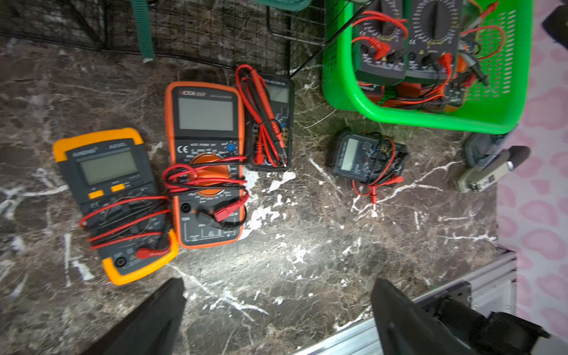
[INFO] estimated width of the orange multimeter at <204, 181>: 3.0 in.
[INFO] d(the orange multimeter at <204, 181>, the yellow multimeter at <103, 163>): 3.7 in.
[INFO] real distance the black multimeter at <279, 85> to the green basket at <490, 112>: 15.4 in.
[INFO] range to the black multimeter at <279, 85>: 10.1 in.
